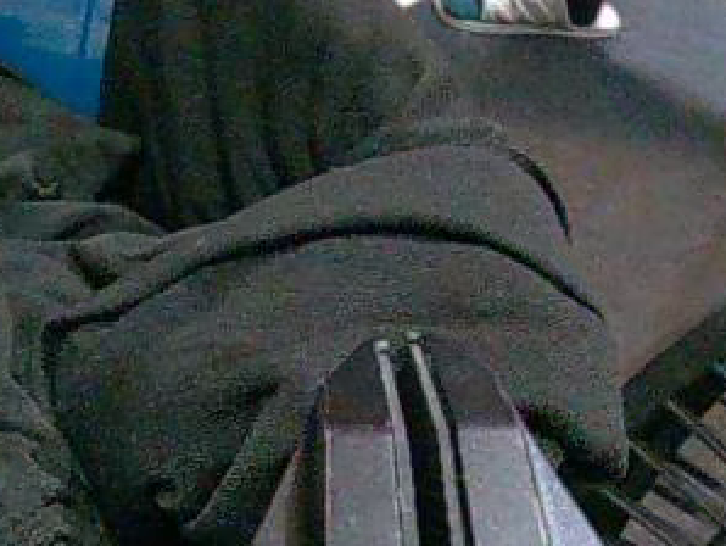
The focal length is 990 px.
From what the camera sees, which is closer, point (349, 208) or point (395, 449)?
point (395, 449)

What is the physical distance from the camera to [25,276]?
0.179 meters

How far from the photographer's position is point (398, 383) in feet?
0.325

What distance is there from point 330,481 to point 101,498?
74mm

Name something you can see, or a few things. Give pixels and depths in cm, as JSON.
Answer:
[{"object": "black garment", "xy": [247, 303], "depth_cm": 14.1}]

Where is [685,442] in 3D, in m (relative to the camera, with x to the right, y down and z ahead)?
(0.065, 0.034, 0.208)

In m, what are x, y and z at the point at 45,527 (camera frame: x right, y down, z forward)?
(-0.043, 0.034, 0.131)

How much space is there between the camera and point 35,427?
0.148 meters

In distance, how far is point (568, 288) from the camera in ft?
0.503

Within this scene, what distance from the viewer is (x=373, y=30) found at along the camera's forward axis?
19.4 centimetres

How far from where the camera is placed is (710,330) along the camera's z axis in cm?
19.3

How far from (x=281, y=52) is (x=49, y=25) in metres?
0.087

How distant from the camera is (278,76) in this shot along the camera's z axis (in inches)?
8.04

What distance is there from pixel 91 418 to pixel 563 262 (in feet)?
0.250

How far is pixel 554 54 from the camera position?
51.62 inches

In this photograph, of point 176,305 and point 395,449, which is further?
point 176,305

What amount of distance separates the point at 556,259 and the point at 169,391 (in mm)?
62

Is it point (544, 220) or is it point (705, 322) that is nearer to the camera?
point (544, 220)
